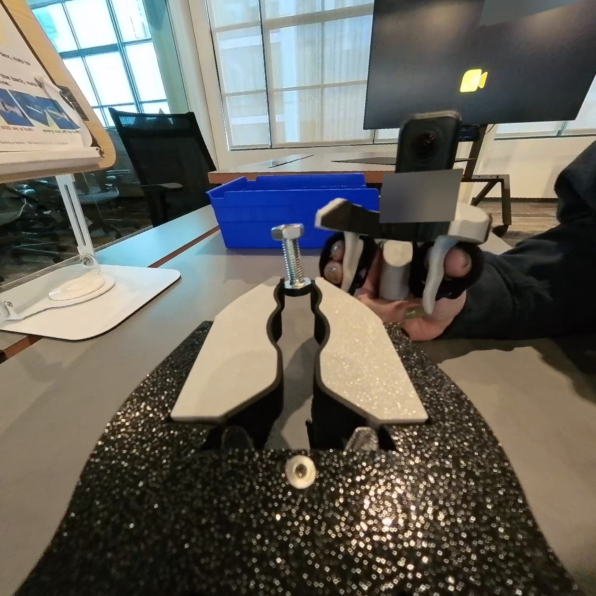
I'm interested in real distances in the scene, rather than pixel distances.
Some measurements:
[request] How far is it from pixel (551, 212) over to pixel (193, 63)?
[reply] 494.5 centimeters
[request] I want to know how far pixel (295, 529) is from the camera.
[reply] 4.3 centimeters
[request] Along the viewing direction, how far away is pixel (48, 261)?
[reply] 222.2 centimeters
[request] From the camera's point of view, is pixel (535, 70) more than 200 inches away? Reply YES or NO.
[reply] NO
